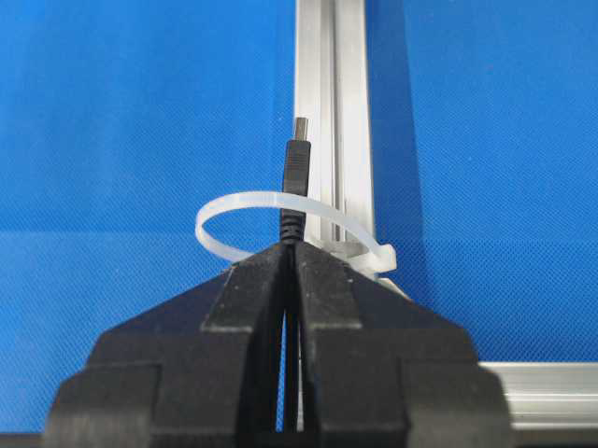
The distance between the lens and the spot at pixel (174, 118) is 266 millimetres.
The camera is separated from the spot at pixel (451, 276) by 229 millimetres.
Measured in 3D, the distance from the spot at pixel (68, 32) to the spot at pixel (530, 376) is 251 millimetres.
